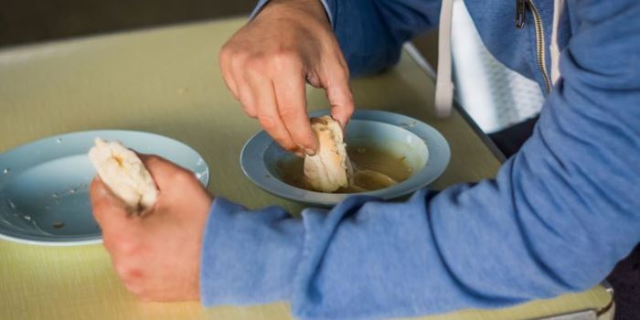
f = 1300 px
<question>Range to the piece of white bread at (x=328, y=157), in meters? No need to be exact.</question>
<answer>I'd say 1.35 m.</answer>
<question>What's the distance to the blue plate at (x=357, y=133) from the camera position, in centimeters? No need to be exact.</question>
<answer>147 cm, roughly.</answer>
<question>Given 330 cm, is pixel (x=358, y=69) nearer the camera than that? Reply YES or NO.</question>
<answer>YES</answer>
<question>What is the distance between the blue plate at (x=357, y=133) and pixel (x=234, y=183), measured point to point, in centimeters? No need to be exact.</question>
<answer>Around 16 cm, point to point.</answer>
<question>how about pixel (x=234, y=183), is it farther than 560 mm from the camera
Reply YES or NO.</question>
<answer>YES</answer>
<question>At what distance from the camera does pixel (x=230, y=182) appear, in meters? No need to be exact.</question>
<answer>Somewhere near 1.41 m.</answer>
